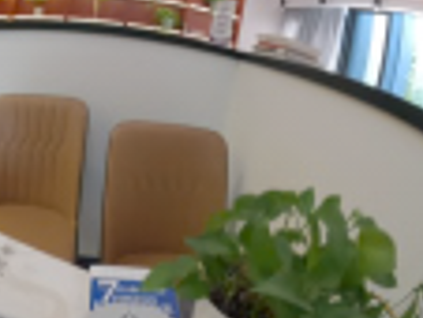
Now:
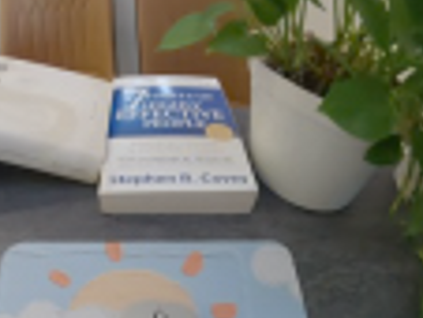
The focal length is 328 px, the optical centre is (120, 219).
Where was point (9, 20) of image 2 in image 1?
out of view
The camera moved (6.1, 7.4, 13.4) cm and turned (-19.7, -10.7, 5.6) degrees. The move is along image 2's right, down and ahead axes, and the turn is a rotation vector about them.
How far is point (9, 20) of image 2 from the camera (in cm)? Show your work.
In image 1: out of view, so can't triangulate
Depth ≈ 94.7 cm
